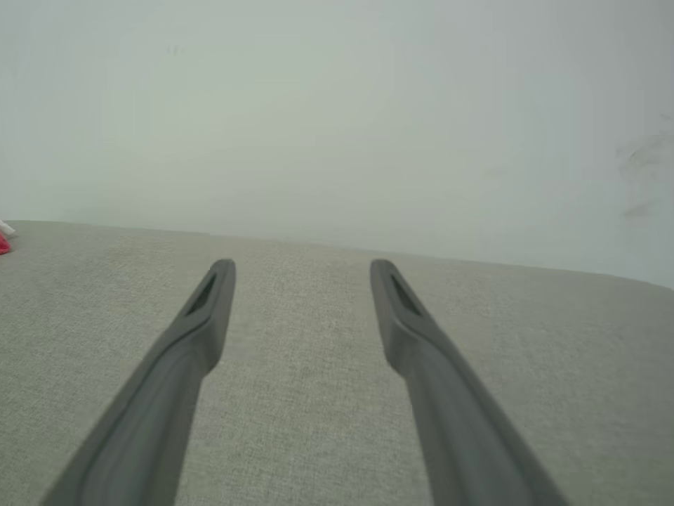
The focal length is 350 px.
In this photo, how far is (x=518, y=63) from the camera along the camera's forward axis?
49.9 cm

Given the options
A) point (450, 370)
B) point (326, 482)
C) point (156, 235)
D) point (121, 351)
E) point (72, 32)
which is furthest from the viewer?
point (72, 32)

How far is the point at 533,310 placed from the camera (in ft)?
1.136

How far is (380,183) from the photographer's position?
0.596m

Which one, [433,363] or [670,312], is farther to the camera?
[670,312]

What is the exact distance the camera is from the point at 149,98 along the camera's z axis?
0.577 metres

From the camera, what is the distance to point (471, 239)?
2.037ft

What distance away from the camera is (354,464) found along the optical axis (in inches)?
7.75

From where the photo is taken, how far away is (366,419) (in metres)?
0.223

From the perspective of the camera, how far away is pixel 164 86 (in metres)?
0.565

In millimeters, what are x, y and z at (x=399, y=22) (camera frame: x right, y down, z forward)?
(89, -329, 491)

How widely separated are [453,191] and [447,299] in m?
0.292

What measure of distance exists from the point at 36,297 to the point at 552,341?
0.483 meters

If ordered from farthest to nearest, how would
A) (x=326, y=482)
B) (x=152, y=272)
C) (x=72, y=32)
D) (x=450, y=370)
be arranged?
(x=72, y=32), (x=152, y=272), (x=326, y=482), (x=450, y=370)

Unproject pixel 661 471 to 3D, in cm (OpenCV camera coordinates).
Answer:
(19.2, 12.9, 21.0)

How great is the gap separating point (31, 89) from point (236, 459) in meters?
0.810

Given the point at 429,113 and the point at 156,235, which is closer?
the point at 156,235

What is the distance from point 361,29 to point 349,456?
537mm

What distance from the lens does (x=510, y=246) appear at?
61.6 centimetres

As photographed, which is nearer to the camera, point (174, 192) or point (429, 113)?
point (429, 113)

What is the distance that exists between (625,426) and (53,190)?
3.208 ft

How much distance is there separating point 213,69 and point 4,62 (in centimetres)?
45.5

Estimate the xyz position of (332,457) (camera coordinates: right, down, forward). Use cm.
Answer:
(-0.3, 11.9, 20.0)
